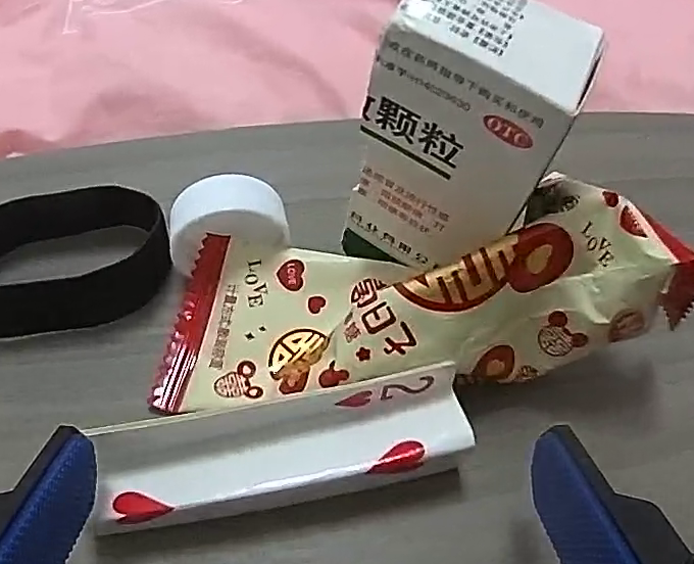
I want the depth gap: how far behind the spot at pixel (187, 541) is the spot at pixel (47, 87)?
~0.219 m
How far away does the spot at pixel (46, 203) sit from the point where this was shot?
~0.160 m
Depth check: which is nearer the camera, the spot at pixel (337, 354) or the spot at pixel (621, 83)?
The spot at pixel (337, 354)
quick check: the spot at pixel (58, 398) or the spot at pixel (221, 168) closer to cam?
The spot at pixel (58, 398)
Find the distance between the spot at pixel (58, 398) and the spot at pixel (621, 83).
~0.333 m
